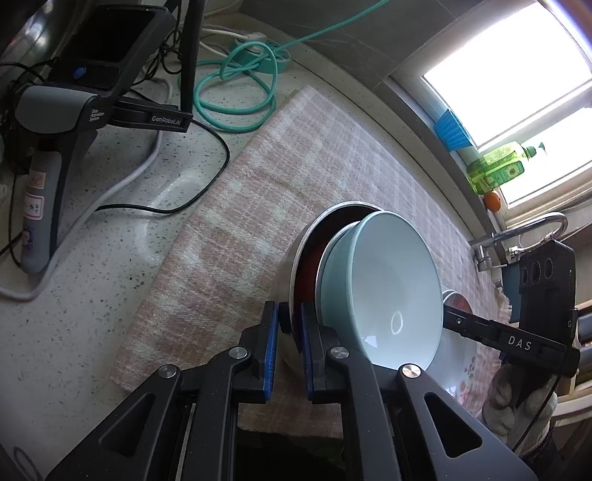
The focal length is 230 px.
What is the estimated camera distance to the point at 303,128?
0.268m

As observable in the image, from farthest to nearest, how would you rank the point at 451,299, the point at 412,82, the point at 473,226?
1. the point at 473,226
2. the point at 412,82
3. the point at 451,299

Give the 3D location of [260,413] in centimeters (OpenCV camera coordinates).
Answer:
(-2.8, 13.9, 14.7)

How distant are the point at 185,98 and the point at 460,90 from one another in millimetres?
664

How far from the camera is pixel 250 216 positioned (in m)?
0.196

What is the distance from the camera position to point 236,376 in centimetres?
6.8

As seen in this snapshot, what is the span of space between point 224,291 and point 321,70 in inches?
18.93

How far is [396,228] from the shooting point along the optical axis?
15.3 cm

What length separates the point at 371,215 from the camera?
13.6 centimetres

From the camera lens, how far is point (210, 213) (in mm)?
177

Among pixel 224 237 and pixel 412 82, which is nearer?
pixel 224 237

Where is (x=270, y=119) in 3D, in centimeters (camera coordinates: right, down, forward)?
(-2.8, -13.7, 23.6)

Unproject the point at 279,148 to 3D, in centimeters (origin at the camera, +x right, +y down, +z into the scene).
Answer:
(-1.8, -9.8, 23.4)

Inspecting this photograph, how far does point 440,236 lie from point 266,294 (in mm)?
360

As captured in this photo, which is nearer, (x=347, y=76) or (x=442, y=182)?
(x=347, y=76)

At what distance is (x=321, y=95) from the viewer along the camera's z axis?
0.319 meters

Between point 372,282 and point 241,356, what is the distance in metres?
0.105

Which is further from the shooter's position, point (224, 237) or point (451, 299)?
point (451, 299)

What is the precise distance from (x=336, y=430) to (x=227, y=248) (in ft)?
0.679

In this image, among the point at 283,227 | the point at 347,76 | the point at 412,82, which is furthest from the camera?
the point at 412,82

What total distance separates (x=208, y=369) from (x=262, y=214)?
0.152m

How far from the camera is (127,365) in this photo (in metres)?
0.108

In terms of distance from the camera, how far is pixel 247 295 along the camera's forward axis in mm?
175
